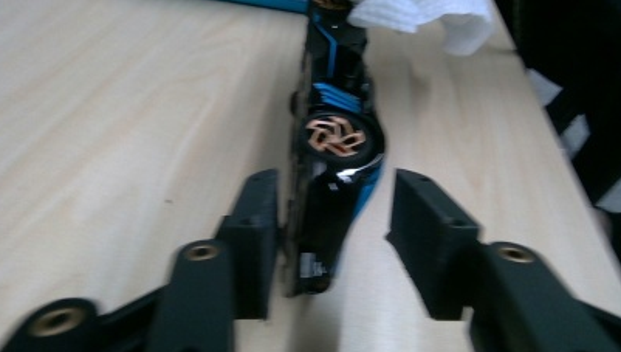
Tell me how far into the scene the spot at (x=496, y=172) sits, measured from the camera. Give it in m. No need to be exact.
Around 0.20 metres.
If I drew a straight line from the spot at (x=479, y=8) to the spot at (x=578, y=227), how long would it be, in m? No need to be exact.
I'd say 0.13 metres.
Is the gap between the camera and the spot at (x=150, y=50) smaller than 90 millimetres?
no
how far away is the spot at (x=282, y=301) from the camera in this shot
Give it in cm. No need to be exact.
About 13 centimetres from the camera.
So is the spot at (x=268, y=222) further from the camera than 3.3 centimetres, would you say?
yes
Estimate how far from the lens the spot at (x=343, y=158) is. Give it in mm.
About 76 millimetres from the camera.
